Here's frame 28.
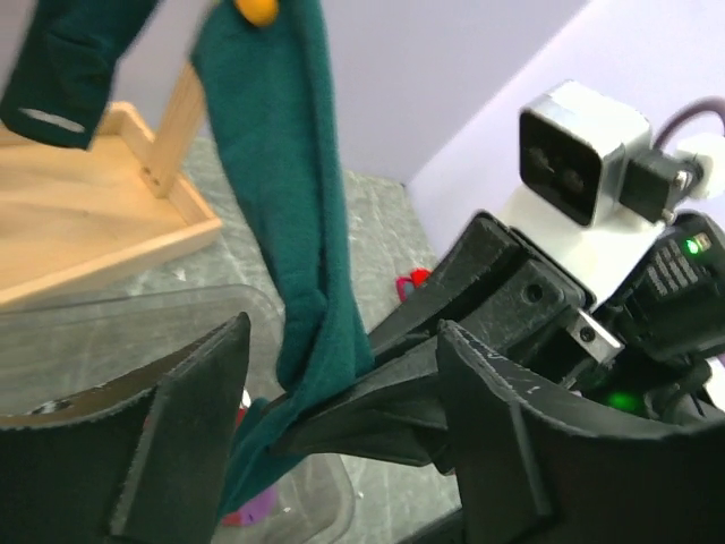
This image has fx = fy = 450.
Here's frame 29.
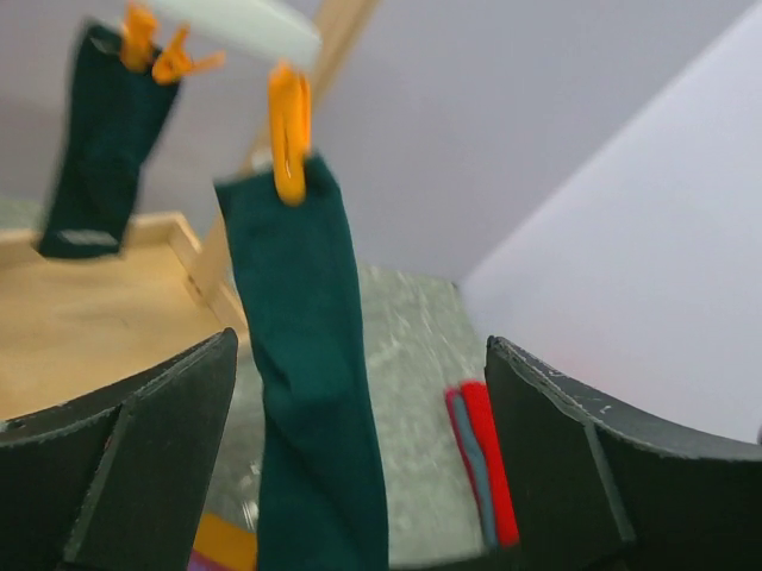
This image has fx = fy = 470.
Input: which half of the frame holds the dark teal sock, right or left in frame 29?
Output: left
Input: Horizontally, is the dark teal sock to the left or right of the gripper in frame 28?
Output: left
